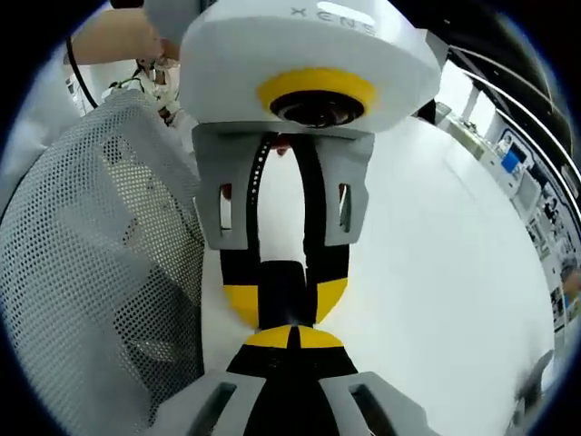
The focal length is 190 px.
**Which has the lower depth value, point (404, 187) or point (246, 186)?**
point (246, 186)

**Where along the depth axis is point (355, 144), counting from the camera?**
8.7 cm

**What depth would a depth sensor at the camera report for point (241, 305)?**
11.5 cm

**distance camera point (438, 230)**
22.1 cm

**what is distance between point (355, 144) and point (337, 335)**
13.6 cm

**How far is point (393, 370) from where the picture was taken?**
11.5 cm

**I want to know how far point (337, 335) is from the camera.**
13.5 cm

